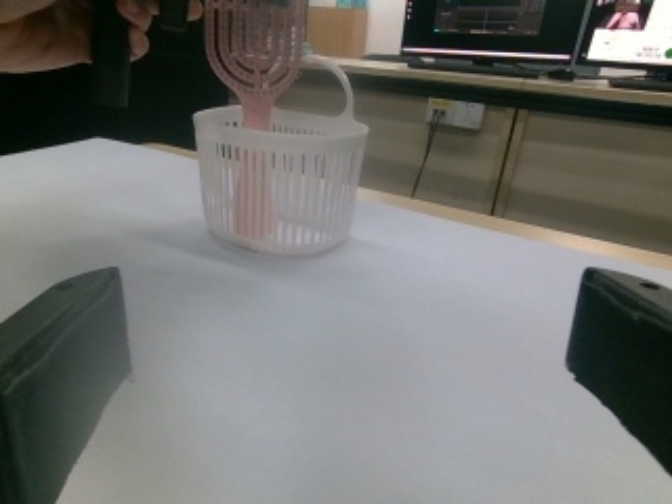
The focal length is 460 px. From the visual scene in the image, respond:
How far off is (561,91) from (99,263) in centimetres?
130.7

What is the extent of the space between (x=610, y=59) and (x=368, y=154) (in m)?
0.814

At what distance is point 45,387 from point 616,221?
1.600 meters

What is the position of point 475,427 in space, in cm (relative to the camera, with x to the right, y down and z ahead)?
(6.3, 8.0, 21.2)

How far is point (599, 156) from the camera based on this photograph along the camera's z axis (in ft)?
4.439

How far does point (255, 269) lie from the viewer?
0.330 metres

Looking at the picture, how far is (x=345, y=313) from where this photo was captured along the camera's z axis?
0.287m

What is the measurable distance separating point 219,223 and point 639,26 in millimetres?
1625

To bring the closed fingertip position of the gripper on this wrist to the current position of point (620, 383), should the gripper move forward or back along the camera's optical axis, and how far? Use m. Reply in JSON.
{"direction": "back", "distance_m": 0.033}

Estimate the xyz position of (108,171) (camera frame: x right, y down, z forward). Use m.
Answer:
(-0.267, -0.095, 0.517)

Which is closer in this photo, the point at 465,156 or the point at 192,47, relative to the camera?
the point at 192,47

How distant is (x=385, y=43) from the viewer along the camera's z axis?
2.802 m

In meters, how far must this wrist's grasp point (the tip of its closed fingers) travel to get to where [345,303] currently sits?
0.188

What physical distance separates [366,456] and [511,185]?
1432 mm

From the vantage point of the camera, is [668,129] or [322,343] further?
[668,129]

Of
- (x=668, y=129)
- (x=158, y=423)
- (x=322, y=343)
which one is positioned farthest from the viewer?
(x=668, y=129)

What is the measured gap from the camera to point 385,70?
4.663 ft

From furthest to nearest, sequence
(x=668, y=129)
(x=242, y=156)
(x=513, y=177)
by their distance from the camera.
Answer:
(x=513, y=177), (x=668, y=129), (x=242, y=156)

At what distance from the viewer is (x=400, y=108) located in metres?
1.511

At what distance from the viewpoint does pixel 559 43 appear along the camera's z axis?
155.7cm

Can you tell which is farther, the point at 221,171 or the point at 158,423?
the point at 221,171

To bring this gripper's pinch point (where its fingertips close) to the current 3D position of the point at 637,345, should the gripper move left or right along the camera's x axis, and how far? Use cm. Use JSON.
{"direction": "right", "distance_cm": 4.7}

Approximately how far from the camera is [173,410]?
0.204 m

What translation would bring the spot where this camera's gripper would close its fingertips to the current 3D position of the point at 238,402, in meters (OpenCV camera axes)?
(-0.048, 0.065, 0.100)

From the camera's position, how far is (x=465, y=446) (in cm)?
20.2

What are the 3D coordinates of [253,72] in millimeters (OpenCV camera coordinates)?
(-59, -127, 318)

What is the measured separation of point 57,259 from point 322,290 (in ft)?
0.641
